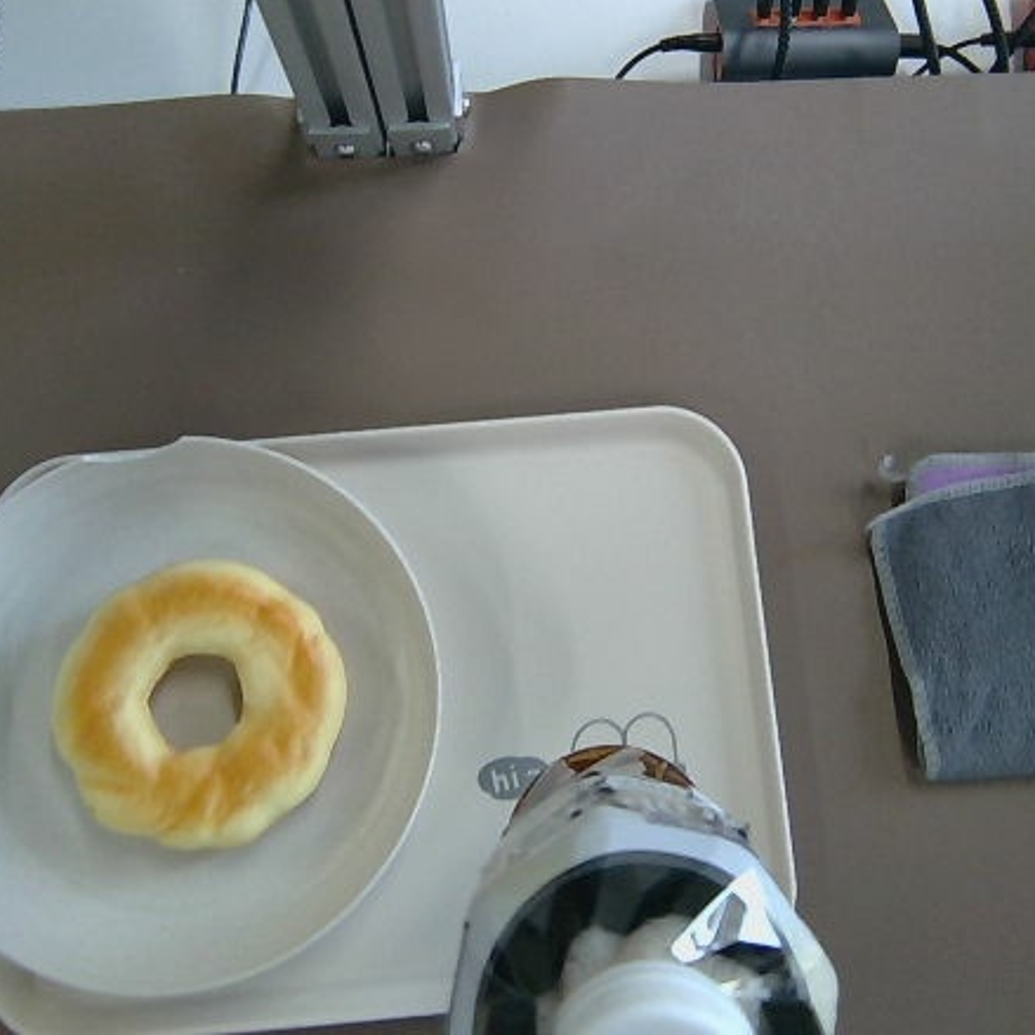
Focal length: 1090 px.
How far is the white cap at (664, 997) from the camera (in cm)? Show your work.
Actual size ≈ 2.2 cm
Opposite edges: (567, 997), (732, 997)
Size in pixels = 732 - 567 = 165 px
Distance = focal length · actual size / size in pixels = 1090 · 2.2 / 165 = 14.5 cm
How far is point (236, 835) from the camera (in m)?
0.398
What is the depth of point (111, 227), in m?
0.473
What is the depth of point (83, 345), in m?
0.463
